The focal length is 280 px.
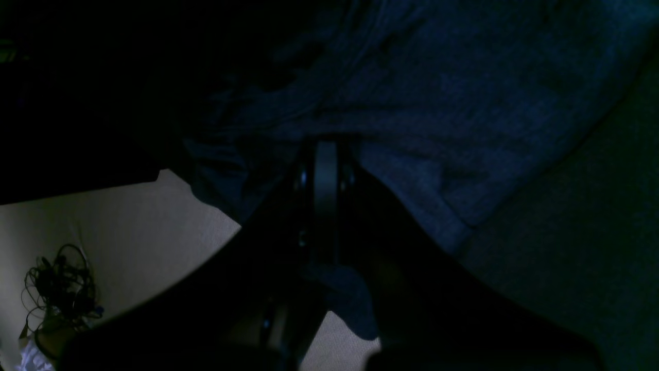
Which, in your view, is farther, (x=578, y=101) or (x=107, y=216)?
(x=107, y=216)

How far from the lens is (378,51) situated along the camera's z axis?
0.519 ft

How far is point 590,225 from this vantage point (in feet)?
0.526

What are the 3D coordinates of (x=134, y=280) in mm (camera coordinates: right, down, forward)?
(-1082, 521, 1554)

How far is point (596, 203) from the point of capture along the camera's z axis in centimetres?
15.7

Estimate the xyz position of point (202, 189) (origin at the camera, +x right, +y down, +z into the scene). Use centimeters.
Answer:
(-9.7, 0.3, 21.4)

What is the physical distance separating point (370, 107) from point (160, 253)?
1.603 m

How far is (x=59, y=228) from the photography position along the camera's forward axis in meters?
1.630

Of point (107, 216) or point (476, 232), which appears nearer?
point (476, 232)

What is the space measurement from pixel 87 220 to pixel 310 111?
1.920 m

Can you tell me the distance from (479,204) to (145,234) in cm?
165.0

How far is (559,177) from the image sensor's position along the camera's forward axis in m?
0.159

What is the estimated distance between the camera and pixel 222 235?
1279mm

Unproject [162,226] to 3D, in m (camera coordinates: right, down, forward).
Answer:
(-0.823, 0.202, 1.382)

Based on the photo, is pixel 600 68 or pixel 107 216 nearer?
pixel 600 68

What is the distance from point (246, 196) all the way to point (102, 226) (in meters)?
1.781

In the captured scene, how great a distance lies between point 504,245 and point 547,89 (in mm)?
93

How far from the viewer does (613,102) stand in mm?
142

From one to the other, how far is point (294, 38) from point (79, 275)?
2210 mm

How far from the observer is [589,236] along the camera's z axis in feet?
0.530

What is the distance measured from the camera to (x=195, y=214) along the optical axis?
1.293 metres
